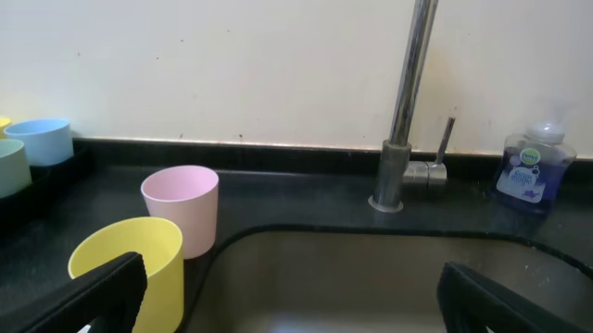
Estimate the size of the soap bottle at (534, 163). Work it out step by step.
Actual size ~ 13.4 cm
Endpoints: (520, 208), (549, 121)
Size in pixels = sqrt((549 - 520)**2 + (208 - 121)**2) = 92 px
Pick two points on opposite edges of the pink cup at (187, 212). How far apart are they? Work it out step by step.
Actual size ~ 6.4 cm
Endpoints: (149, 212), (216, 212)
Size in pixels = 216 - 149 = 67 px
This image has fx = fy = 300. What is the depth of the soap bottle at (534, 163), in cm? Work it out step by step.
Distance from the camera = focal length * actual size / size in pixels = 300 * 13.4 / 92 = 43.7 cm
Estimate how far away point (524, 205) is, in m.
0.445
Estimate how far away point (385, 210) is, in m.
0.420
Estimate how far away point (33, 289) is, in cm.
29.1
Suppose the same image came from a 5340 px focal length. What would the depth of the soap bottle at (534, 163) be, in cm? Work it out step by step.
Distance from the camera = focal length * actual size / size in pixels = 5340 * 13.4 / 92 = 777.8 cm
